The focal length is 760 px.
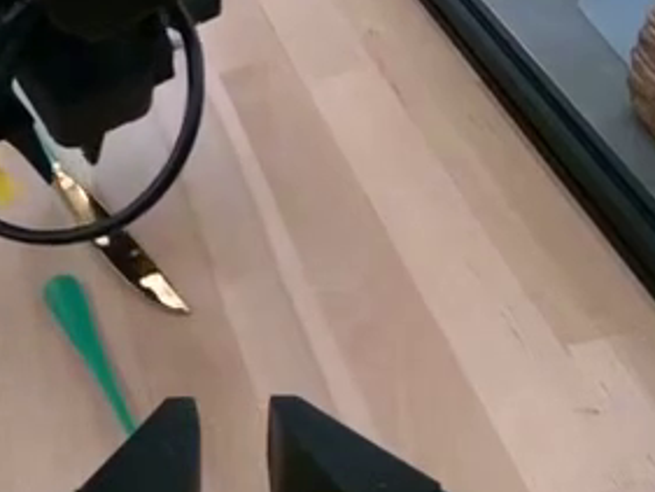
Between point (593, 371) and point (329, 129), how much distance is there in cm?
19.5

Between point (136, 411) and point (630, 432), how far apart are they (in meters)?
0.213

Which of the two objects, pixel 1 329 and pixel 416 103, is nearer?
pixel 1 329

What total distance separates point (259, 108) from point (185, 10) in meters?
0.129

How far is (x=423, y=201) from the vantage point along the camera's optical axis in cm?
42.9

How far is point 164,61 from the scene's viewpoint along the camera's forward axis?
0.993 ft

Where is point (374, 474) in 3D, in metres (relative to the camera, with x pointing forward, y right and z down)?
(0.081, 0.005, 0.024)

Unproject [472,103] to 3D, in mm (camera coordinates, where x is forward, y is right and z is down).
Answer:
(481, 80, -82)

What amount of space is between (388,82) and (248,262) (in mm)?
161

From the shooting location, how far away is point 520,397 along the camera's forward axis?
358mm

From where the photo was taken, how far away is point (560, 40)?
1893mm

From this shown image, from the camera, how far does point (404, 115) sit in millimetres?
473

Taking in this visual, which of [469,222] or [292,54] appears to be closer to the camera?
[469,222]

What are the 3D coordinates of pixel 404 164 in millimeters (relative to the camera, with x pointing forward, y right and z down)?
(447, 40, -45)

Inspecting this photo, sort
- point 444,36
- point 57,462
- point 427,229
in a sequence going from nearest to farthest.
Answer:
point 57,462, point 427,229, point 444,36

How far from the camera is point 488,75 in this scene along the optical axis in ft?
1.610

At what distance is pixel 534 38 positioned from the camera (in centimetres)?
189.8

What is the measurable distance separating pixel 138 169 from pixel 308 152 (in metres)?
0.098

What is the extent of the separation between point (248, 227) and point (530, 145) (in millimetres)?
165

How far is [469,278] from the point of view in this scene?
39.8 cm

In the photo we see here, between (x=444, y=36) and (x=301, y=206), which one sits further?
(x=444, y=36)

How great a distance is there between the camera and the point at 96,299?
0.375 meters

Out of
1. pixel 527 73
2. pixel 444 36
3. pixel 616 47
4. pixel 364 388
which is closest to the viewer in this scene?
pixel 364 388
